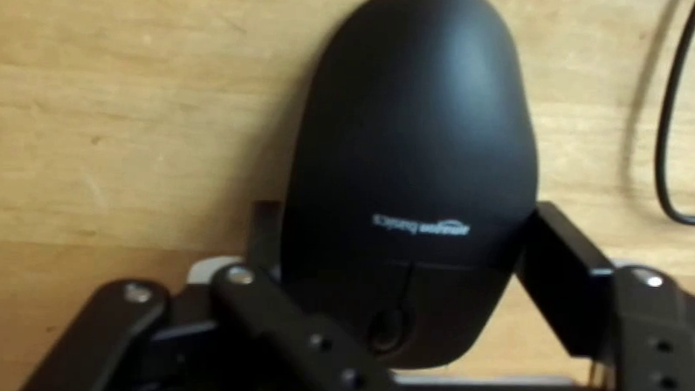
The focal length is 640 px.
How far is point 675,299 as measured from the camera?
122 millimetres

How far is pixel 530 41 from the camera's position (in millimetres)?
167

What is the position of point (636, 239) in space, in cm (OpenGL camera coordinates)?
(8.3, -1.3, -19.7)

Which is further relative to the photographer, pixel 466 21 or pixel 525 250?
pixel 525 250

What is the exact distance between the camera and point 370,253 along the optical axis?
5.80 inches

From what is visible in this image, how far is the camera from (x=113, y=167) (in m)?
0.166

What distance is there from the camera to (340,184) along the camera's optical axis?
0.473 feet

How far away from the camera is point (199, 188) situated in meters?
0.172

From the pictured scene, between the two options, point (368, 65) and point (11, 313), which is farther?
point (11, 313)

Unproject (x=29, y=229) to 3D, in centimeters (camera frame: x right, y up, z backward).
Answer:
(-8.8, -1.0, -17.1)

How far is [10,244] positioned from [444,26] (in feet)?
0.425

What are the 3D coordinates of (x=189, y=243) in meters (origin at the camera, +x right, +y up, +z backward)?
(-0.045, -0.013, -0.179)

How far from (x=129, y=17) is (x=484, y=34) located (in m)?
0.084

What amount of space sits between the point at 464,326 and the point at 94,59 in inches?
4.51

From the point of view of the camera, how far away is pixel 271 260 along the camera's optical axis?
0.431 ft

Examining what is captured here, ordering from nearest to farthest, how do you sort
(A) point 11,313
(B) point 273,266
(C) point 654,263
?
1. (B) point 273,266
2. (A) point 11,313
3. (C) point 654,263

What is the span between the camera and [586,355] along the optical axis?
140 millimetres

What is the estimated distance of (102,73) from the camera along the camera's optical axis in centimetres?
15.5

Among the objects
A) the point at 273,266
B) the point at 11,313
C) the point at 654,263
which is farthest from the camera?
the point at 654,263

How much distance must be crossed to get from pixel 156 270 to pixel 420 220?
0.269ft

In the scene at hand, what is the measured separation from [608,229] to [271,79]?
0.353ft

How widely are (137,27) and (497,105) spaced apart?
0.285ft

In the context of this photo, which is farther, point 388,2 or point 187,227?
point 187,227
